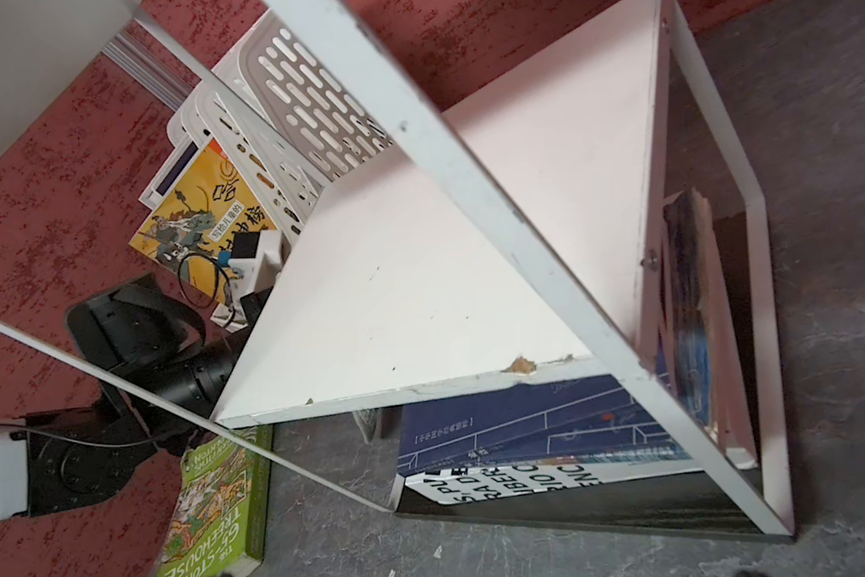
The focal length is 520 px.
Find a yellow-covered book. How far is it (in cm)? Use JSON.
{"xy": [208, 208], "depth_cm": 64.8}
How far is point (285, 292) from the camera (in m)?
0.365
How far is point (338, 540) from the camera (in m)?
0.470
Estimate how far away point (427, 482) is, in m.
0.361
